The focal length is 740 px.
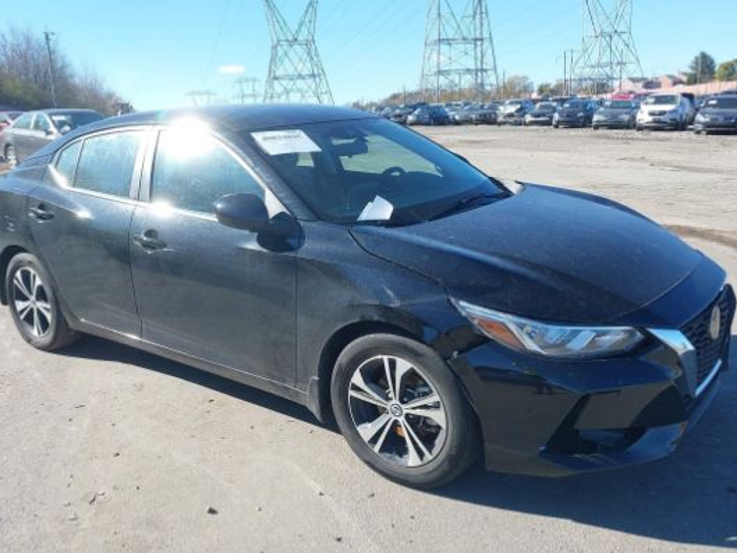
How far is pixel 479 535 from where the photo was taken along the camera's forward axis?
3.02 m

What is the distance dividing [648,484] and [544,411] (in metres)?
0.78

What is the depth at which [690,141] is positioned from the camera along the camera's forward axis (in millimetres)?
26123

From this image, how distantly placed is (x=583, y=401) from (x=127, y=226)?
2.78 m

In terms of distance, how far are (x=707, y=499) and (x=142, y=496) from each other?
251 cm

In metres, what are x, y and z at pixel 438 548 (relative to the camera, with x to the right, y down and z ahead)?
(0.28, 1.09, 2.96)

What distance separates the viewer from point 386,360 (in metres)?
3.29

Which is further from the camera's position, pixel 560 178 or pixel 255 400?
pixel 560 178

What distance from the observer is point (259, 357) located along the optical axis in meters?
3.80

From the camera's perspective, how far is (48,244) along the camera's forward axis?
4.88 m

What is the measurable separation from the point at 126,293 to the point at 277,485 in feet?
5.45

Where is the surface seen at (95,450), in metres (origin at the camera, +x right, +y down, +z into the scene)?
(-1.43, 0.91, 3.83)

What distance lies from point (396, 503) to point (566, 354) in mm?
1018

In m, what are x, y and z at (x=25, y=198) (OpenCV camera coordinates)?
(-2.37, -0.54, 5.09)

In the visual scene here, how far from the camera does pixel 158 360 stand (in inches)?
199

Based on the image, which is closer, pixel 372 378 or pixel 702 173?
pixel 372 378

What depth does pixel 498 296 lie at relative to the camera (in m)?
3.06

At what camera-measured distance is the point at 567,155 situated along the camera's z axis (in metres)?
20.6

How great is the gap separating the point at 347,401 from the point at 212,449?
83 cm

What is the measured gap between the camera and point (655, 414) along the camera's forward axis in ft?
9.73

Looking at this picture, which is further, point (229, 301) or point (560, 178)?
point (560, 178)

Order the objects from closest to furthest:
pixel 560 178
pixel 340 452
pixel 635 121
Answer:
pixel 340 452 → pixel 560 178 → pixel 635 121

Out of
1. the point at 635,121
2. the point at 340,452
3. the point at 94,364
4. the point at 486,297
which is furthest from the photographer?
the point at 635,121
